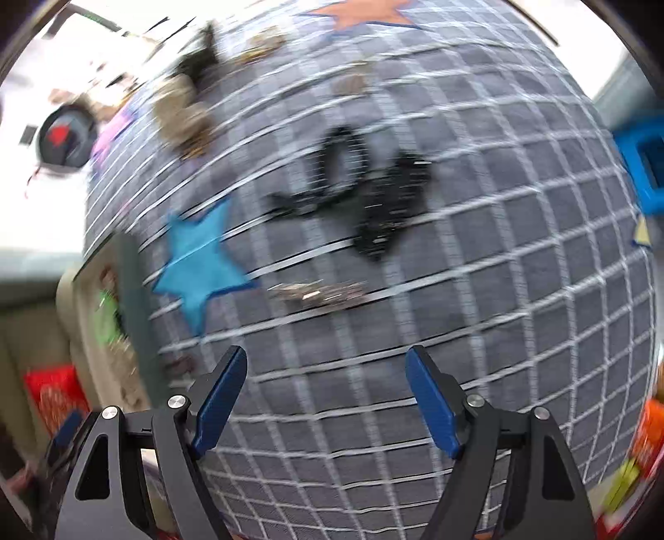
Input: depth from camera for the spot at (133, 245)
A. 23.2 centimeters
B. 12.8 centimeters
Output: A
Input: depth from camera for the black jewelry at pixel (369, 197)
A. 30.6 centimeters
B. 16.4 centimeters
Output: B
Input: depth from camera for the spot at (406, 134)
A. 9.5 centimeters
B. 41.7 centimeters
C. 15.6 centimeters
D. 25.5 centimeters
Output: C
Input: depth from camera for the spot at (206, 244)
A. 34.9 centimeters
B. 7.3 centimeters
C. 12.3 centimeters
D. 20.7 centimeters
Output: D
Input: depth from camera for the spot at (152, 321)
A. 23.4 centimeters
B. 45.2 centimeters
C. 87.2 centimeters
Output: A
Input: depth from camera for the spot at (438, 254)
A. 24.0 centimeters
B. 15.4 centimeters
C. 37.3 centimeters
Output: B
